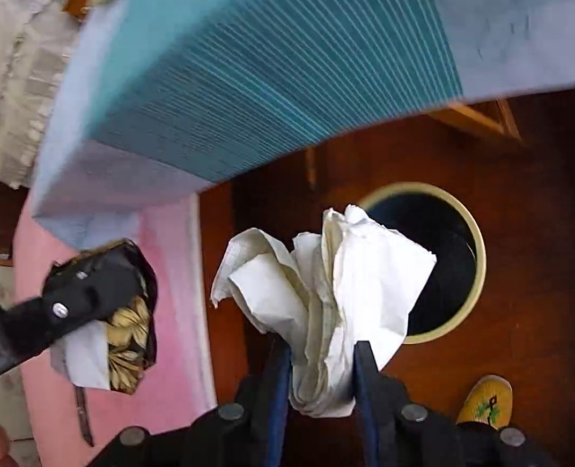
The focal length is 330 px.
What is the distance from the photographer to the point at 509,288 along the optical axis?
551 millimetres

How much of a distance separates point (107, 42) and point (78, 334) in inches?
10.62

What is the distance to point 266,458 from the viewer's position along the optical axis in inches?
2.44

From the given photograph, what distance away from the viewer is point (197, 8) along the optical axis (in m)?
0.13

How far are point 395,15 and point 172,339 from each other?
607mm

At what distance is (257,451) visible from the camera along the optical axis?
0.208ft

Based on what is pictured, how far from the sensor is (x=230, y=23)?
0.408 ft

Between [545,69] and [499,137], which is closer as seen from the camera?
[545,69]

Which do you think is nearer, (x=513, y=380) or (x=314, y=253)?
(x=314, y=253)

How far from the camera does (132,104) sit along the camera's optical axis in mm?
172

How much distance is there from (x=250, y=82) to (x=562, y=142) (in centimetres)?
70.6

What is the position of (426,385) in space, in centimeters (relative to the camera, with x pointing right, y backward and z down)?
(30.4, -62.1, 33.4)

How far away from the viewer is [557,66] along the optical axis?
0.393 ft

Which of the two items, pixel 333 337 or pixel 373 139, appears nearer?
pixel 333 337

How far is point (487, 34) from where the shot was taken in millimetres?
115

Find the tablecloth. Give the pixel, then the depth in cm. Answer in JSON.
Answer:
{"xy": [266, 56], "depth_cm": 14.4}

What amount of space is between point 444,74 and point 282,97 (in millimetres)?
92

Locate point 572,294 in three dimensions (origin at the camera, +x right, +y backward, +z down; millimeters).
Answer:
(571, -467, 109)
